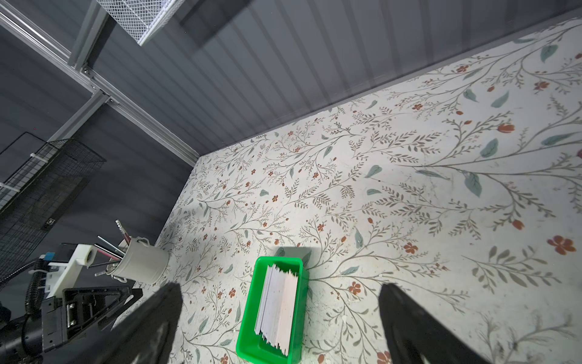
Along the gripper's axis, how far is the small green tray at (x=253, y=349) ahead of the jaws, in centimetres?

10.2 centimetres

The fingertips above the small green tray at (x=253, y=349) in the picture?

yes

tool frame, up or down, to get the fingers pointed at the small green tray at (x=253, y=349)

down

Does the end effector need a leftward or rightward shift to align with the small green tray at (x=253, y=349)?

left

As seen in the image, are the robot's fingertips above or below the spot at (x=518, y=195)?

below

